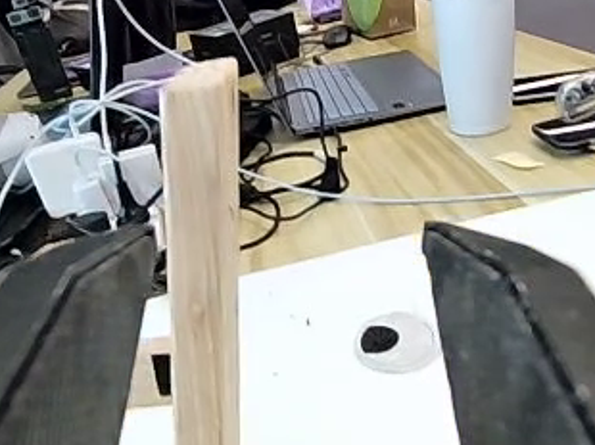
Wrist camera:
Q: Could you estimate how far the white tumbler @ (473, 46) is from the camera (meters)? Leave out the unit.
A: 0.619
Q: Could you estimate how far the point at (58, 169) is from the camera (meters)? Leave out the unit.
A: 0.605
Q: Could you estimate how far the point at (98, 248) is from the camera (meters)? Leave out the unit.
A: 0.084
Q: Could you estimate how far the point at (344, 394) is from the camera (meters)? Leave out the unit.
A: 0.359
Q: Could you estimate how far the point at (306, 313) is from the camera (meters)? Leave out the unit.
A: 0.434
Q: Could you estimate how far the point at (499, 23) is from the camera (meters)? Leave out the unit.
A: 0.607
